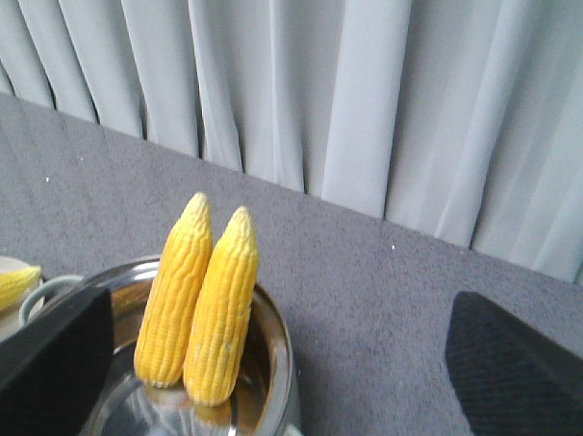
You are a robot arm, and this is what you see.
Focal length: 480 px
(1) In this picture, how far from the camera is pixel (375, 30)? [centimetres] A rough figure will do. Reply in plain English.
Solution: In this image, the depth of pixel (375, 30) is roughly 54 cm.
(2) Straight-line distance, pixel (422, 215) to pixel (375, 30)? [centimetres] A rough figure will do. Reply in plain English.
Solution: Between pixel (422, 215) and pixel (375, 30), the distance is 27 cm.
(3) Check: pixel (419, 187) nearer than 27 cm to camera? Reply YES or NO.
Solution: NO
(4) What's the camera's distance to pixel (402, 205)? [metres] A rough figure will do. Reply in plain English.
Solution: From where the picture was taken, pixel (402, 205) is about 0.69 m away.
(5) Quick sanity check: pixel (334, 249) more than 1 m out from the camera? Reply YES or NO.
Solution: NO
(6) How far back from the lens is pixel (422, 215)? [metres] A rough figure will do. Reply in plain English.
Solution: The camera sees pixel (422, 215) at a depth of 0.68 m.
